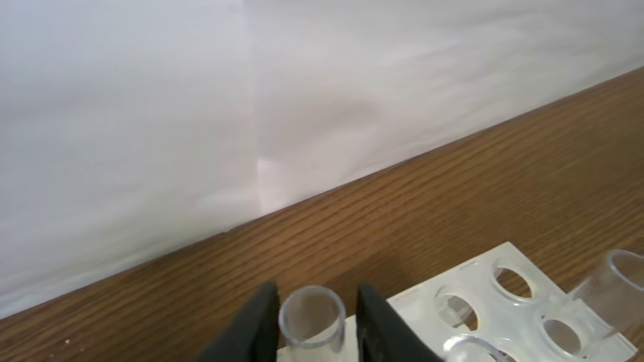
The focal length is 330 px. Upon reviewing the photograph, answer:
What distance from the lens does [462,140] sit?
37.1 cm

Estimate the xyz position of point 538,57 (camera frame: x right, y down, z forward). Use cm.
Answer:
(25.1, -13.9, 36.2)

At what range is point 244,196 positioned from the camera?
0.262 metres

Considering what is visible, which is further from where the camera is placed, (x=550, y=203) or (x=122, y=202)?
(x=550, y=203)

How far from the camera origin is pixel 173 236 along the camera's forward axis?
249mm

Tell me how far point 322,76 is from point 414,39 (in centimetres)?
8.5

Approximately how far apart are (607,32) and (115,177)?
561 millimetres

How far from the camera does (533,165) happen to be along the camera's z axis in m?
0.335

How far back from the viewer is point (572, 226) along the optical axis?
0.901ft

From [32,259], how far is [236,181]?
5.38 inches

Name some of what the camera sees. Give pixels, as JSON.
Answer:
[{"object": "test tube", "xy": [312, 314]}]

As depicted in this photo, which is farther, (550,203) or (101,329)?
(550,203)

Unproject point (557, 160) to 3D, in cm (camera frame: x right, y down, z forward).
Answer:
(25.7, -2.3, 34.2)

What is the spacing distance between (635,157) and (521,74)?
5.71 inches

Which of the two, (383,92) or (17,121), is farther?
(383,92)

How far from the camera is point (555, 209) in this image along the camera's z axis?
290mm

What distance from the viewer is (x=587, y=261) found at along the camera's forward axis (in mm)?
249

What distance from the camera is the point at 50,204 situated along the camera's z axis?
19.0 cm
